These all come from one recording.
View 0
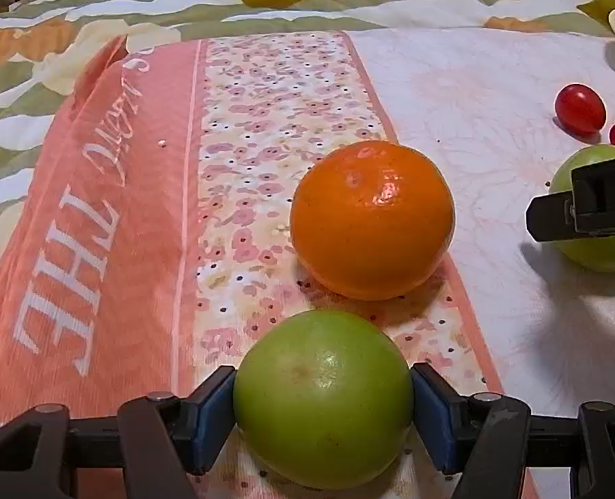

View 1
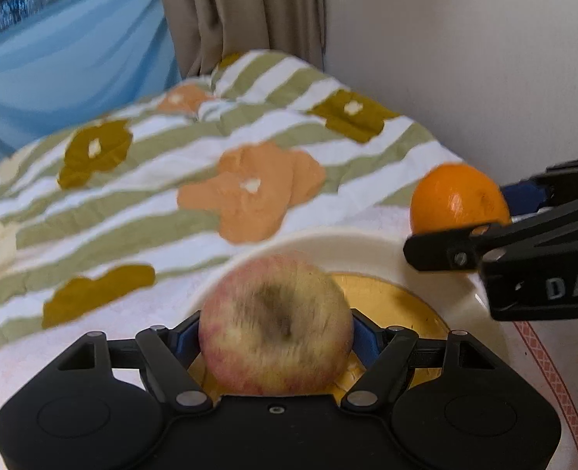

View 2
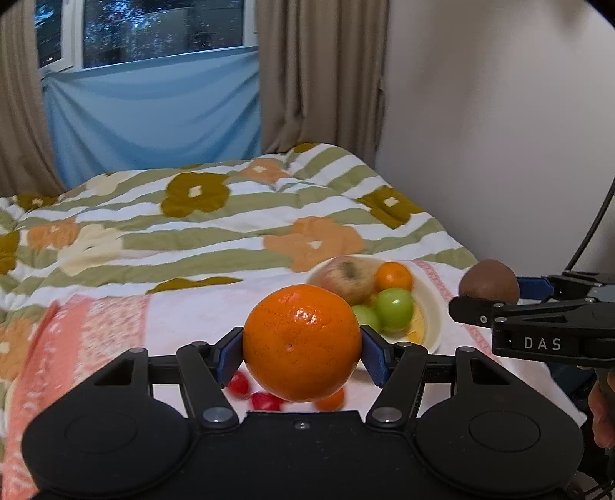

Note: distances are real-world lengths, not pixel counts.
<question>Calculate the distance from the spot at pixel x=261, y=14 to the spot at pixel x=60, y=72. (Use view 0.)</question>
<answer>14.2in</answer>
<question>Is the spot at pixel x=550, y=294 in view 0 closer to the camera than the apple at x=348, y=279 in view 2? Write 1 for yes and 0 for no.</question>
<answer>1</answer>
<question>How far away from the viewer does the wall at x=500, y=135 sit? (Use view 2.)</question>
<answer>28.8in</answer>
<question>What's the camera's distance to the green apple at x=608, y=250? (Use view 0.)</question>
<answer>7.1in</answer>
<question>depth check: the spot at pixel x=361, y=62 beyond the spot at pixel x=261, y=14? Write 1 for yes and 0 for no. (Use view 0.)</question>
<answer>0</answer>
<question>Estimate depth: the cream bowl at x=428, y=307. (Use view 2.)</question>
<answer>14.8in</answer>
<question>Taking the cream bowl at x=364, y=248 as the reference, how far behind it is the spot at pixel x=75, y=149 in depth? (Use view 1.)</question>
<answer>17.5in</answer>
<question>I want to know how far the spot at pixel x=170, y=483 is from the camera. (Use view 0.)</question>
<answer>2.8in</answer>
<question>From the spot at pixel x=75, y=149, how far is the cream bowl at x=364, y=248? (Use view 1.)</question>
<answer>32.4in</answer>
